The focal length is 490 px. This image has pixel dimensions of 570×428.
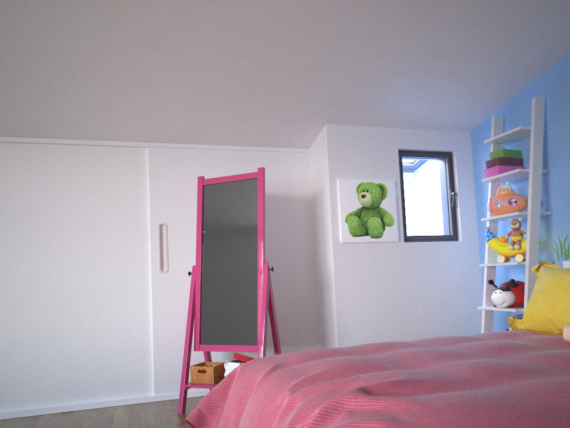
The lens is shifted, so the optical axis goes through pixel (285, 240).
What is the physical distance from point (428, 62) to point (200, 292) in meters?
1.98

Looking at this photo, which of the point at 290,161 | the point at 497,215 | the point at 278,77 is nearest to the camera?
the point at 278,77

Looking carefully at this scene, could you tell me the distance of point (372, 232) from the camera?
3.47 meters

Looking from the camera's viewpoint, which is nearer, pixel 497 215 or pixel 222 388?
pixel 222 388

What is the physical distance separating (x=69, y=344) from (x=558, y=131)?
337cm

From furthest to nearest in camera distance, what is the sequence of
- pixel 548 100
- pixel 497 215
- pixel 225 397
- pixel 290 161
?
1. pixel 290 161
2. pixel 497 215
3. pixel 548 100
4. pixel 225 397

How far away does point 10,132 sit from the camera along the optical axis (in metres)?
3.11

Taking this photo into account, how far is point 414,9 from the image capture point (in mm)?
2468

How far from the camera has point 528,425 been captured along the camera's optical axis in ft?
3.48

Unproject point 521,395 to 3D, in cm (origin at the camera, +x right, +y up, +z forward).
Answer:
(60, -39, 125)

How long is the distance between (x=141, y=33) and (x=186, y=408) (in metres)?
2.17

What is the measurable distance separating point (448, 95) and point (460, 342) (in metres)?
1.81

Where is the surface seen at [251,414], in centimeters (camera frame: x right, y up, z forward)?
(-12, -60, 170)

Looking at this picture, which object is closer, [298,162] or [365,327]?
[365,327]

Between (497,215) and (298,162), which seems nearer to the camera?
(497,215)

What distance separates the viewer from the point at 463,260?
3706mm

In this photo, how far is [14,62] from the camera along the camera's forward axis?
2.51 m

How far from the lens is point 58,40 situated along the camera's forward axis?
2.40 meters

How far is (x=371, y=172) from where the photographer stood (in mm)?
3528

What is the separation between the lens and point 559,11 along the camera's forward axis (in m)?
2.61

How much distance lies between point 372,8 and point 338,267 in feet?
5.39

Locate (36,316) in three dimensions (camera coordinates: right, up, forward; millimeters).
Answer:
(-1586, -482, 3145)

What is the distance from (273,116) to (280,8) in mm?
965
